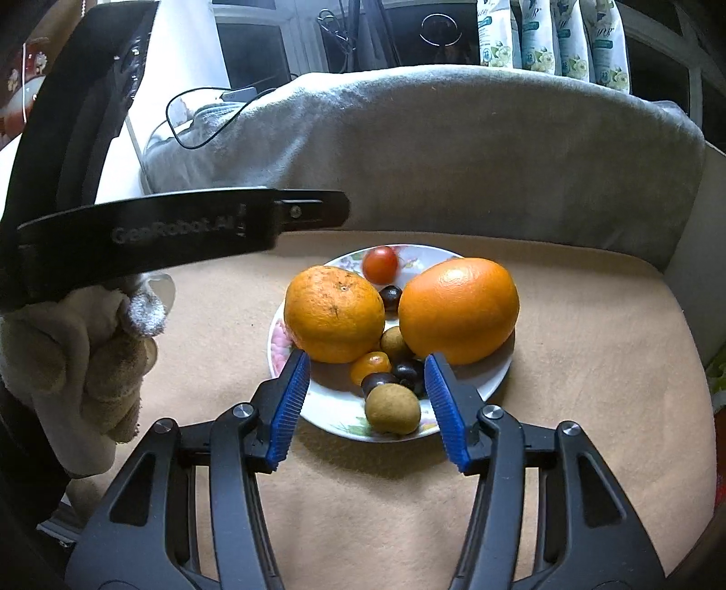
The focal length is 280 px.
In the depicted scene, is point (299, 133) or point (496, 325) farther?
point (299, 133)

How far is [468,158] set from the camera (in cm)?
22.5

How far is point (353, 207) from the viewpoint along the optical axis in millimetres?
291

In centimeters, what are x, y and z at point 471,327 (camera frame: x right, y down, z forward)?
(5.7, 2.2, 14.1)

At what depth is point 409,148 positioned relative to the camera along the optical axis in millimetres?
235

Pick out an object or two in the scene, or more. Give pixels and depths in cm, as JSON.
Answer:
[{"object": "red tomato", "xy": [380, 263], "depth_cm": 24.1}, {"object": "brown round fruit", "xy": [393, 409], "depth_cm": 12.8}, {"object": "flowered white plate", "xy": [336, 418], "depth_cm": 15.1}]

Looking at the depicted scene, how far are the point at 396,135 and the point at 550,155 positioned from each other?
145 millimetres

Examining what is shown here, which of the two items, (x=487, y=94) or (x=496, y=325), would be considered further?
(x=487, y=94)

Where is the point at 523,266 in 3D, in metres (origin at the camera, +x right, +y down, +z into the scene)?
(0.153, -0.020, 0.239)

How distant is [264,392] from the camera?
0.281 ft

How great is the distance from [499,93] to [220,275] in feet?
1.236

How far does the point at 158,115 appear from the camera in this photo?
37.8cm

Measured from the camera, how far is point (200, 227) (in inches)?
2.40

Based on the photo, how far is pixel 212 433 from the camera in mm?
62

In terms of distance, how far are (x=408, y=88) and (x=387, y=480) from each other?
0.296m

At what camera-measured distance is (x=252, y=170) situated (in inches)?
11.84

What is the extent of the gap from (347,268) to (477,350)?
0.149m
